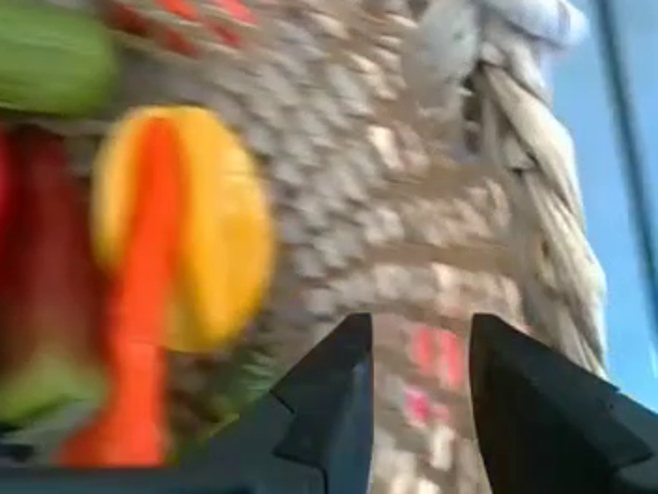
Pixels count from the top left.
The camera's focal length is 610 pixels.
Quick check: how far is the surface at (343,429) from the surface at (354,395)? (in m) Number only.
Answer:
0.008
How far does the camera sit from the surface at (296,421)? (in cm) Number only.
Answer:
6.7
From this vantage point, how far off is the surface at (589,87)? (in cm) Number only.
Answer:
143.8
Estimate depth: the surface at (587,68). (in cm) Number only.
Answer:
143.7
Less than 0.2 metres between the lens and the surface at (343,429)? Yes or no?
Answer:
yes
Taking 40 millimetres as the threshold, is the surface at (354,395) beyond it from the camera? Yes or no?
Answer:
yes
